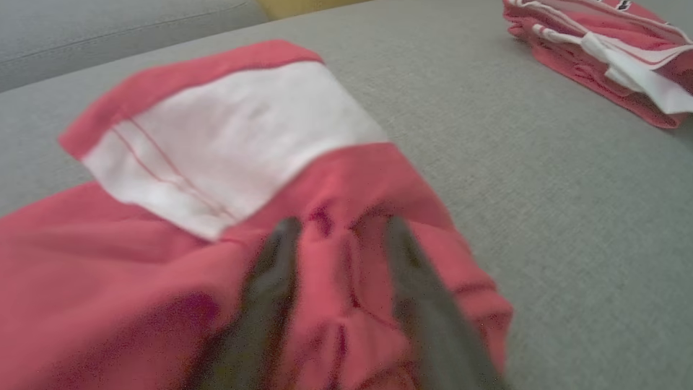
Farther one, the folded jersey at pixel x=636, y=52 or the garment at pixel x=224, y=130? Answer in JSON. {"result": "folded jersey"}
Quick one: the point at x=485, y=99 or the point at x=575, y=304, which is farther out from the camera? Answer in JSON. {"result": "point at x=485, y=99"}
Depth to the point at x=349, y=117, please. [centimeters] Answer in JSON. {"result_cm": 11.3}
Which is nearer in depth, the point at x=283, y=133 or the point at x=108, y=76? Answer in JSON. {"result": "point at x=283, y=133"}
From where this photo was taken, how far away is the point at x=320, y=5 in centimeters? Answer in JSON. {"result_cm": 53.1}
